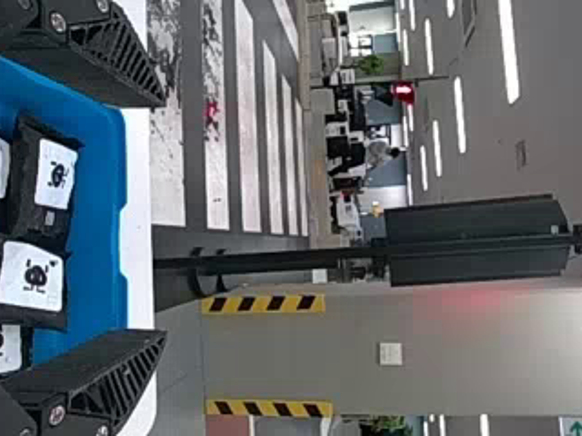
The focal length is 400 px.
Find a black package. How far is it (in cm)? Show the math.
Location: (24, 295)
Edge pixels: (20, 324), (27, 245)
Apparent size = sqrt((27 - 20)^2 + (324 - 245)^2) = 79 px
Actual size: about 7.2 cm
Depth = focal length * actual size / apparent size = 400 * 7.2 / 79 = 36.5 cm
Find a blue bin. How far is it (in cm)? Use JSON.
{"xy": [15, 91], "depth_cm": 37.5}
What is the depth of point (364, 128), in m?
7.40
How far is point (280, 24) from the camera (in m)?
5.30
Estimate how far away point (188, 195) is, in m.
2.45
